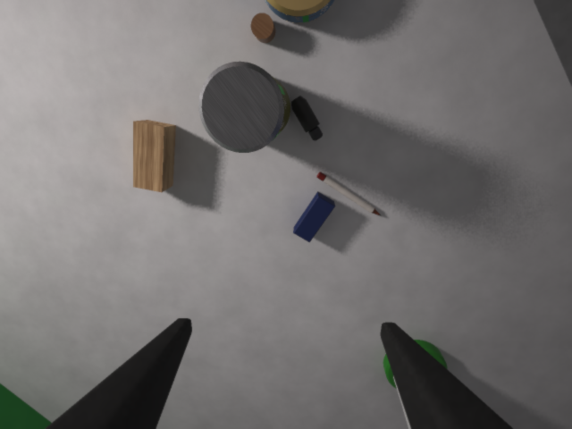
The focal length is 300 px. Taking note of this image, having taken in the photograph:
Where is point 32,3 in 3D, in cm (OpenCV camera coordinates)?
(-28.2, -23.5, 33.6)

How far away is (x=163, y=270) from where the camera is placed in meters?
0.445

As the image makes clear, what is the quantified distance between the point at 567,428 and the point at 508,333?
231mm

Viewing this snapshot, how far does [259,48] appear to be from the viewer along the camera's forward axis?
13.24 inches

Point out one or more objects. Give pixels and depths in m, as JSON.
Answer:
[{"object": "block", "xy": [314, 216], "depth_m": 0.376}, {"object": "can", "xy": [243, 106], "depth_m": 0.254}, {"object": "cylinder", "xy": [263, 28], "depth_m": 0.309}, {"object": "pen", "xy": [347, 193], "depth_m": 0.377}, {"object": "plug", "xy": [307, 117], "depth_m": 0.340}]

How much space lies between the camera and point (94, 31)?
1.122 feet

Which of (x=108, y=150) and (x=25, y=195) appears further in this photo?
(x=25, y=195)

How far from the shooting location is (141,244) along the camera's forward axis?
43.2 centimetres

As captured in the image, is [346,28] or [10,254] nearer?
[346,28]

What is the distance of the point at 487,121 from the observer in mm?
346

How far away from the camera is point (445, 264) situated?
41.1cm

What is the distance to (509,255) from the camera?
0.400m

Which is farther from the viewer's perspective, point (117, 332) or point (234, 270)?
point (117, 332)

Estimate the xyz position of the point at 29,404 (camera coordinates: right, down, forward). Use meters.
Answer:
(-0.482, 0.356, 0.566)

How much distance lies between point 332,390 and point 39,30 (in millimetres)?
638

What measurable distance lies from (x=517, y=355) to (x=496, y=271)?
6.11 inches

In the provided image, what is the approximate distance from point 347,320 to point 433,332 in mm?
129

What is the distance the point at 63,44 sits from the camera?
0.349 meters
